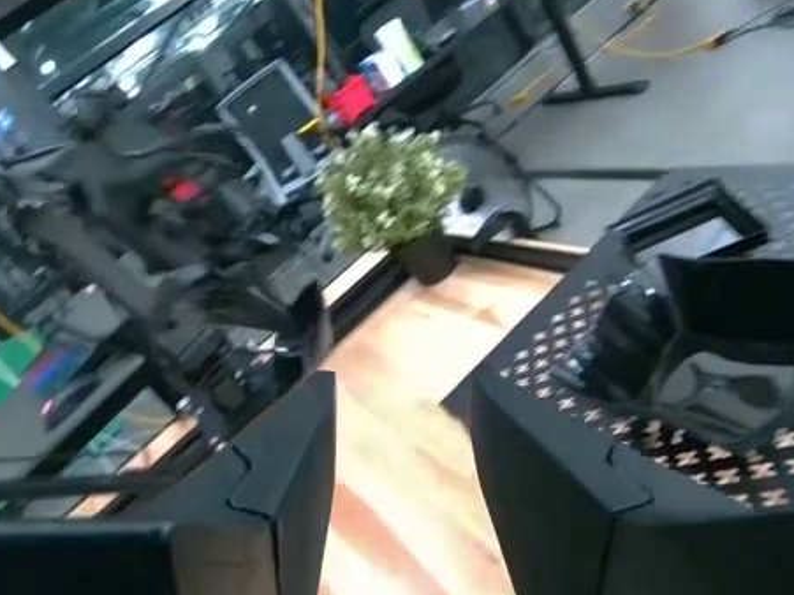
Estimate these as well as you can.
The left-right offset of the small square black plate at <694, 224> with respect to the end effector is 17 cm to the right.
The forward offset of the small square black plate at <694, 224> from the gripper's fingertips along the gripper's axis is 21 cm.
